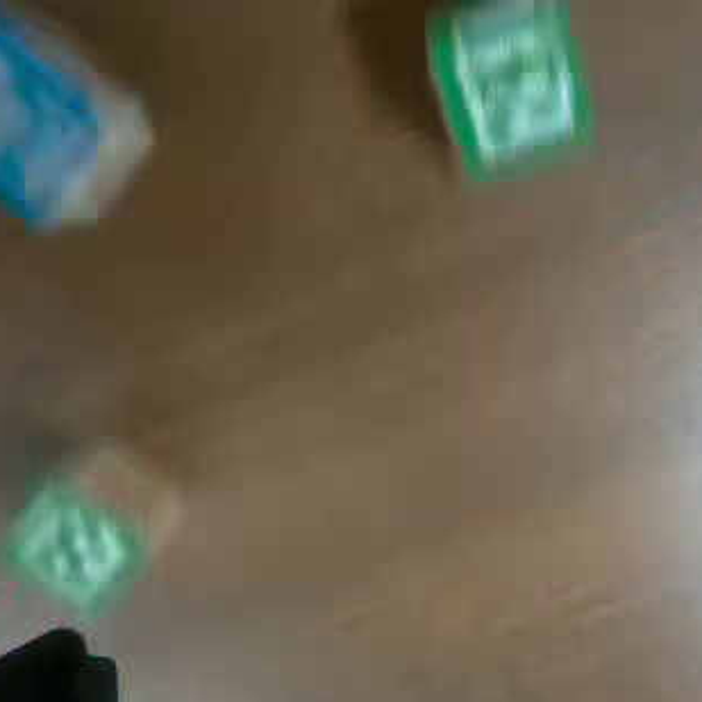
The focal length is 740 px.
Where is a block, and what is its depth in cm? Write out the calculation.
Pixel: (498, 44)
Edges: (442, 99), (579, 65)
Size in pixels = √((579 - 442)² + (99 - 65)²) = 141 px
True size ≈ 3.1 cm
Distance from the camera = focal length × true size / size in pixels = 740 × 3.1 / 141 = 16.3 cm
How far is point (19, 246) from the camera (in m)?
0.199
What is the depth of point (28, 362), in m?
0.209
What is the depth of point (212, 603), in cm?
23.8
